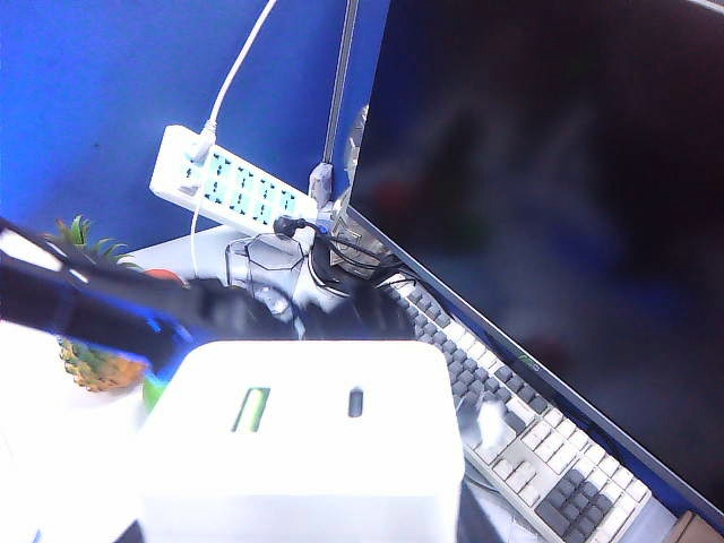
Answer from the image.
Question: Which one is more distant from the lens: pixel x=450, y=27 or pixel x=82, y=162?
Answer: Pixel x=82, y=162 lies farther out.

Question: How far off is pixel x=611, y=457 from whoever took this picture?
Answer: Around 64 cm.

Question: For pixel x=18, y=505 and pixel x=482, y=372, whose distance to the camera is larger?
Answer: Probably pixel x=482, y=372.

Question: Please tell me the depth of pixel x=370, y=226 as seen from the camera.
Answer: Looks like 68 cm.

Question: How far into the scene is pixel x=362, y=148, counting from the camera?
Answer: Maybe 63 cm.

